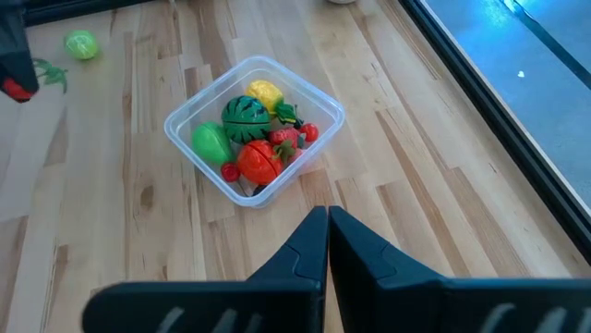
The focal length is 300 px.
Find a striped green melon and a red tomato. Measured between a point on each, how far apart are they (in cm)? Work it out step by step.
Striped green melon: pixel (245, 115), depth: about 36.5 cm
Red tomato: pixel (259, 163), depth: about 35.0 cm
Offset in the image plane: about 6.1 cm
Depth offset = 36.5 - 35.0 = 1.5 cm
Total distance = sqrt(offset in the image plane^2 + depth offset^2) = sqrt(6.1^2 + 1.5^2) = 6.3 cm
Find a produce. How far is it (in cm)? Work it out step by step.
Location: (261, 89)
Edge pixels: (251, 82), (301, 124)
Span in the image = sqrt((301 - 251)^2 + (124 - 82)^2) = 65 px
Actual span: about 8.4 cm
Distance from the camera = focal length * actual span / span in the image = 300 * 8.4 / 65 = 38.8 cm
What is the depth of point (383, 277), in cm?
6.1
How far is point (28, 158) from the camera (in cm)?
42.7
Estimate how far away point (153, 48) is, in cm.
52.1
